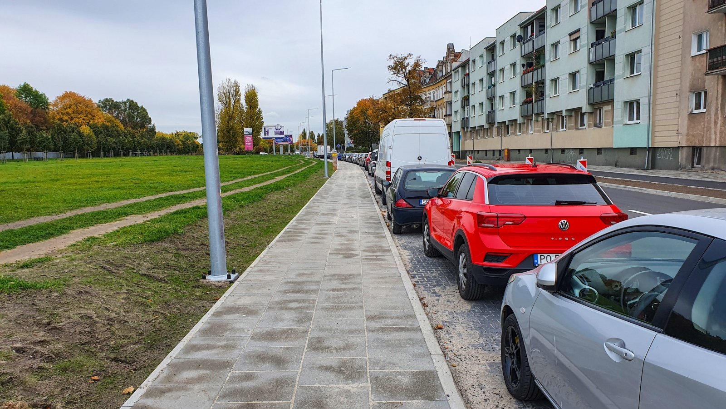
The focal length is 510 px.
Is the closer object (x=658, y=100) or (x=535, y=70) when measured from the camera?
(x=658, y=100)

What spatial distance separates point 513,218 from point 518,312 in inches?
86.0

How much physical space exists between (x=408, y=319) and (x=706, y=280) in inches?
144

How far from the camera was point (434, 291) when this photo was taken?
6.93 meters

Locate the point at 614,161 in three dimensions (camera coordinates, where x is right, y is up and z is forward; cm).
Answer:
(1693, 292, 3431)

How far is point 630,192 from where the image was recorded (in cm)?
1956

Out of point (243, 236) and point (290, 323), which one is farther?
point (243, 236)

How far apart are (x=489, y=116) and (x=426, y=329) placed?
5529 cm

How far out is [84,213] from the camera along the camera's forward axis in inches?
476

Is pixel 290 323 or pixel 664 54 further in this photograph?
pixel 664 54

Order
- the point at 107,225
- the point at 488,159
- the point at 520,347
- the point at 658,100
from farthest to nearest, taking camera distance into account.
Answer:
1. the point at 488,159
2. the point at 658,100
3. the point at 107,225
4. the point at 520,347

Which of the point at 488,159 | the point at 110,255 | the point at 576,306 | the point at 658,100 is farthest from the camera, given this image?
the point at 488,159

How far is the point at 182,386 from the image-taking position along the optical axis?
3.91 m

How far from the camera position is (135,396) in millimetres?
3750

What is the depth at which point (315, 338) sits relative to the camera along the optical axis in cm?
494

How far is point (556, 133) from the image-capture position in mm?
42000

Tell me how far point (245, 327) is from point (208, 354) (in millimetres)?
744

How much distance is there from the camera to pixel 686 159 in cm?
2745

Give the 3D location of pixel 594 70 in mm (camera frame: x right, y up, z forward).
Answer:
(16605, 9598, 36562)

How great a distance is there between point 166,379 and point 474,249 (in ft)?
11.5

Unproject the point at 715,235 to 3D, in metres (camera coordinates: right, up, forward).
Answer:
(1.45, -0.13, 2.09)

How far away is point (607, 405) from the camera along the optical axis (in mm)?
2389

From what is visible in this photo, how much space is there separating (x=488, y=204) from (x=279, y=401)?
337cm
